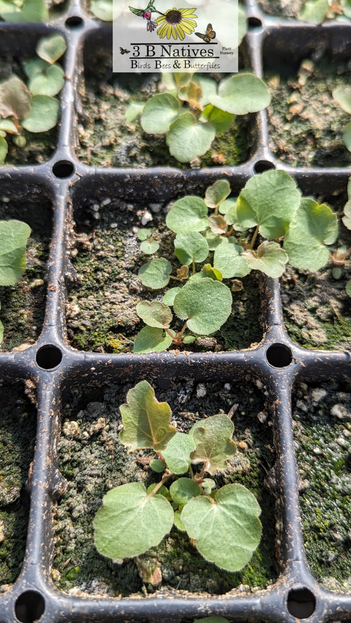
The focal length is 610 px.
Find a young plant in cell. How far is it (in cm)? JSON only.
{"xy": [228, 253], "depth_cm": 14.2}
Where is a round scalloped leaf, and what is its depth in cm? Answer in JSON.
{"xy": [224, 526], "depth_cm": 11.7}
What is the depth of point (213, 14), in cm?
16.9
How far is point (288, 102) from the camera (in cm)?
17.1
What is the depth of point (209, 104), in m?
0.16
